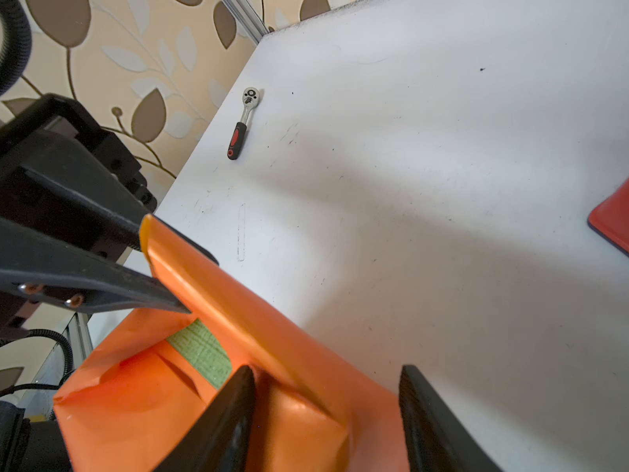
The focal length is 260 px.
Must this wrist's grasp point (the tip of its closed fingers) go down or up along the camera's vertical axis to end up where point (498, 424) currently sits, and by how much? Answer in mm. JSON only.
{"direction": "down", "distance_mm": 54}

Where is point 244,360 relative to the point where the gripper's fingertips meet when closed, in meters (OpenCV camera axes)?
(-0.029, -0.007, 0.001)

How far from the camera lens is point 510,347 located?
0.158 meters

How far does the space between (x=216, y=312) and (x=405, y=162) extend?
22.8 cm

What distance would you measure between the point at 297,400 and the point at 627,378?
0.170 metres

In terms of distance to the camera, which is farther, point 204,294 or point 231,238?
point 231,238

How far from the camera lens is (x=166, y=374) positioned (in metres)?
0.127

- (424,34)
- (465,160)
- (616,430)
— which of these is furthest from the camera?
(424,34)

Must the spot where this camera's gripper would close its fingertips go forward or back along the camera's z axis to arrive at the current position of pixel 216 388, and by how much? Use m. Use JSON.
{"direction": "forward", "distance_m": 0.018}

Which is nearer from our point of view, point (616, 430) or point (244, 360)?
point (244, 360)

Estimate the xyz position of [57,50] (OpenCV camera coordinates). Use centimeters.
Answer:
(-44.9, -30.4, 48.0)

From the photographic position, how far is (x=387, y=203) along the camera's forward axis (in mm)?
249

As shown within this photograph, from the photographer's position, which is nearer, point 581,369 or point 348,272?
point 581,369

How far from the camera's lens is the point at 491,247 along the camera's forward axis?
18.4 cm

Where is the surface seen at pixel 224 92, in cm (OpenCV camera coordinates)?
(-23.0, -34.7, 68.4)

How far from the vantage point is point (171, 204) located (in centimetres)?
54.9

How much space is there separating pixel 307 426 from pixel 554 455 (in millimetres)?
146

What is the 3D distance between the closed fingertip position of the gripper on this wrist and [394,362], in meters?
0.119

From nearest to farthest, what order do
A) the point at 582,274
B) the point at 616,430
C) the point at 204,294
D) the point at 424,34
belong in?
the point at 204,294, the point at 616,430, the point at 582,274, the point at 424,34

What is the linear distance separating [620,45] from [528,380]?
24.1cm

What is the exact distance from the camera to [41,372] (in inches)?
22.57

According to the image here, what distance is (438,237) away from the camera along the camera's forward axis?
209 millimetres

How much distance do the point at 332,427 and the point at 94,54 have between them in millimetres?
707

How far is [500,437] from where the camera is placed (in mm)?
147

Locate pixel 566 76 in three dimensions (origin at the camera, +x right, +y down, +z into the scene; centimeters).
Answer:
(20.2, -11.9, 19.7)

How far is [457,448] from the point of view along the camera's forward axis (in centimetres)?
5.7
